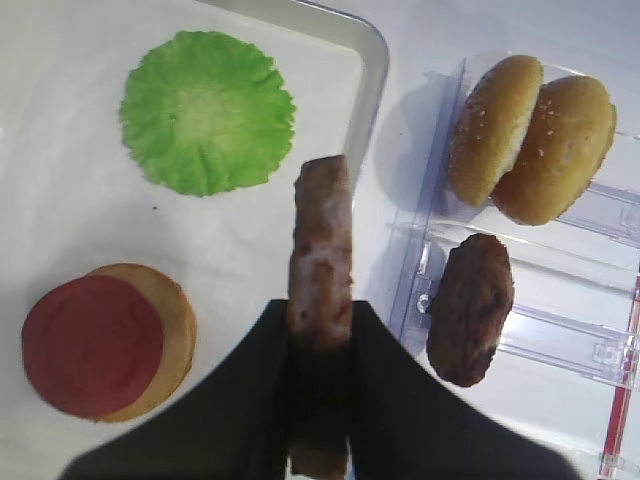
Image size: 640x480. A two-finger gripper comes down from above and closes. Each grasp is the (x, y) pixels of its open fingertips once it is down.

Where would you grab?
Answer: [[428, 302], [517, 315]]

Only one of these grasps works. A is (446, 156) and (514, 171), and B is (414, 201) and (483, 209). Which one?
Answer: A

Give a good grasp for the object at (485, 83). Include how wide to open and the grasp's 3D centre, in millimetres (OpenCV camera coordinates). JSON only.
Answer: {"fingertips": [[458, 56], [521, 193]], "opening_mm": 88, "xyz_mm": [96, -58, 284]}

